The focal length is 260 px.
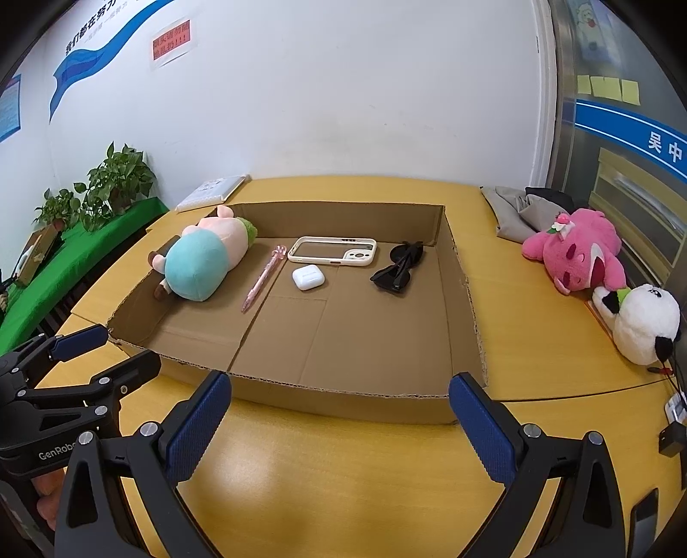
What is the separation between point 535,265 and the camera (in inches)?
16.34

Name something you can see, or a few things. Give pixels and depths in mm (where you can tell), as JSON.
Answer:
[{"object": "panda plush", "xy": [640, 320]}, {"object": "white packet", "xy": [213, 191], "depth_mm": 755}, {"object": "pink pen", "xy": [262, 279], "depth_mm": 396}, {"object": "shallow cardboard box", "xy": [462, 301], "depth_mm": 265}, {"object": "pink bear plush", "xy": [580, 253]}, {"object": "teal shirt", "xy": [200, 262], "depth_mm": 329}]

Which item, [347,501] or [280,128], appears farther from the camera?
[280,128]

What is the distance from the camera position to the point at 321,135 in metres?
0.772

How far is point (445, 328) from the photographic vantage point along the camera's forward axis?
1.031ft

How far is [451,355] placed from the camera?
281 millimetres

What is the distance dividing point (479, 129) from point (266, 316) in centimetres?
84.8

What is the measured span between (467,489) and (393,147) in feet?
2.922

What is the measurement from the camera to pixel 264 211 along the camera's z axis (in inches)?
18.84

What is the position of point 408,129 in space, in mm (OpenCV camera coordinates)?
(213, -533, 707)

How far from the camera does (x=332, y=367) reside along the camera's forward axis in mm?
284

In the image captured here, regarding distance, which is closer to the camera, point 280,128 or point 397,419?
point 397,419

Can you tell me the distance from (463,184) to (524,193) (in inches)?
8.66

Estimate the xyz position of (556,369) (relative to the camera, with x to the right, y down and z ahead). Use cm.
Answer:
(27.9, 9.9, 24.6)

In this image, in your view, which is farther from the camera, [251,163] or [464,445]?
[251,163]

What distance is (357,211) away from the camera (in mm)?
456

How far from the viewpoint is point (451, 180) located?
790 millimetres

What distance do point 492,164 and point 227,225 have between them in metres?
0.843
